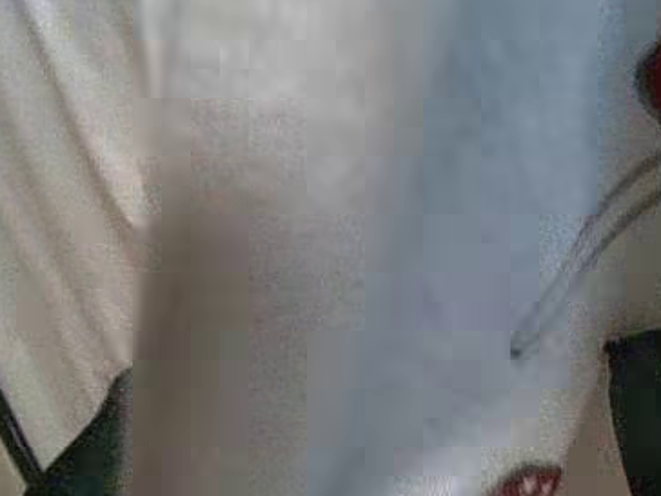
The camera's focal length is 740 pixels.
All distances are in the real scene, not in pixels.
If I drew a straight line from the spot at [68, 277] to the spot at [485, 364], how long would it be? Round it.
I get 67 centimeters.

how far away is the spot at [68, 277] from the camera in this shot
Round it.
Around 71 centimeters.

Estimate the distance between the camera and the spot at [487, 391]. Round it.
Roughly 9 centimeters.

